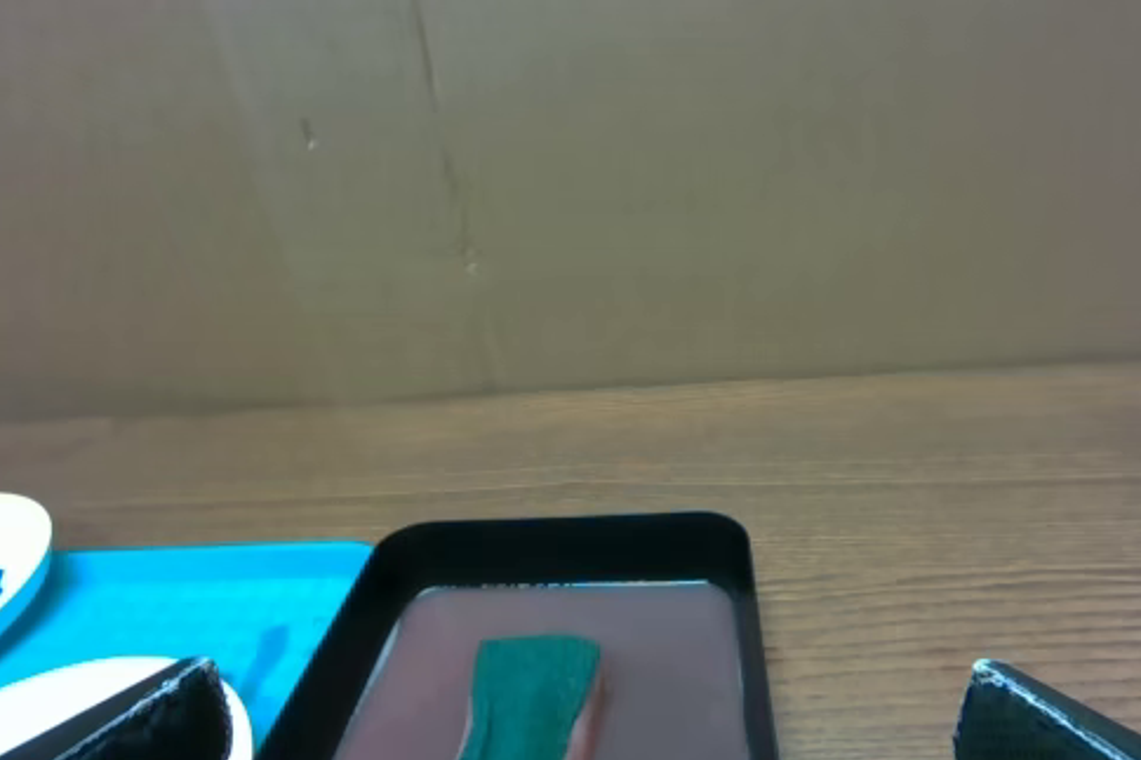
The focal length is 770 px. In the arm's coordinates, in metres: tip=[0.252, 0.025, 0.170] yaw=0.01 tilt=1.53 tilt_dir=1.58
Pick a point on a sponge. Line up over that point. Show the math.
Sponge: at (514, 730)
Spot straight below the gripper: below the image
Error right in the image ≈ -0.048 m
Error up in the image ≈ 0.139 m
Image right, in the arm's axes = (cos(yaw), sin(yaw)) = (cos(0.01), sin(0.01)) = (1.000, 0.010)
Image up, in the arm's axes = (-sin(yaw), cos(yaw)) = (-0.010, 1.000)
Move = error right × image right + error up × image up = -0.048 × (1.000, 0.010) + 0.139 × (-0.010, 1.000) = (-0.049, 0.139) m
New position = tip + move = (0.252, 0.025) + (-0.049, 0.139) = (0.203, 0.164) m
Length of the move = √((-0.049)² + 0.139²) = 0.147 m
Lined up already (within 0.02 m)? 0.147 ≥ 0.02, so no
